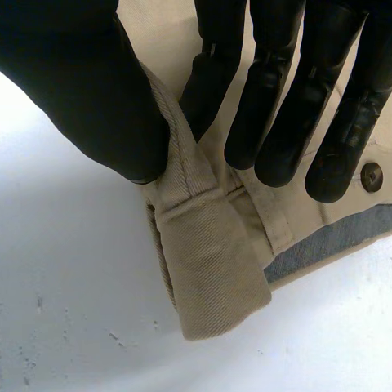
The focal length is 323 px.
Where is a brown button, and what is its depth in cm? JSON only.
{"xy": [370, 175], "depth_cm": 21.9}
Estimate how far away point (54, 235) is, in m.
0.136
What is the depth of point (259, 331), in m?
0.160
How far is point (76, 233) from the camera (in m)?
0.139
